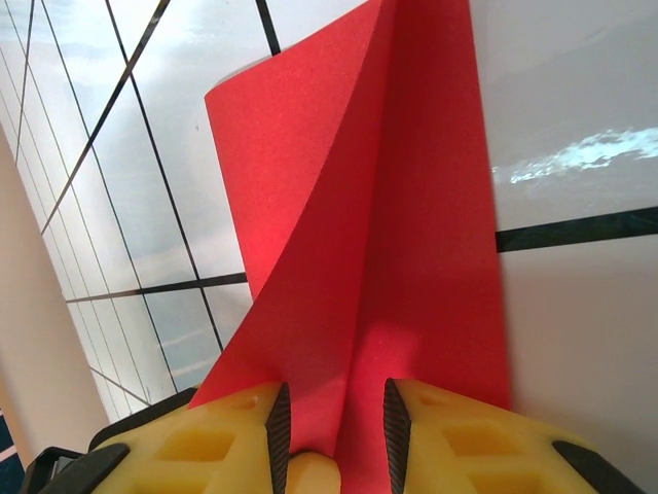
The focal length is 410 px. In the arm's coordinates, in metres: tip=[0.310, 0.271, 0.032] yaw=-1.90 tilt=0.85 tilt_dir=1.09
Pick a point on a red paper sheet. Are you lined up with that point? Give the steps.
Red paper sheet: at (351, 141)
Where the gripper would land, going straight down: (384, 371)
Offset right in the image: about -0.006 m
Offset up in the image: about 0.056 m
Image right, in the arm's axes = (cos(yaw), sin(yaw)) = (cos(-1.90), sin(-1.90)) = (-0.323, -0.946)
Image up, in the arm's axes = (-sin(yaw), cos(yaw)) = (0.946, -0.323)
Move = offset right * image right + offset up * image up = -0.006 * (-0.323, -0.946) + 0.056 * (0.946, -0.323) = (0.055, -0.012) m
Target = tip + move = (0.310, 0.271) + (0.055, -0.012) = (0.365, 0.259) m
Length of the move = sqrt(0.055^2 + (-0.012)^2) = 0.056 m
Lined up (within 0.02 m)? 0.056 >= 0.02, so no
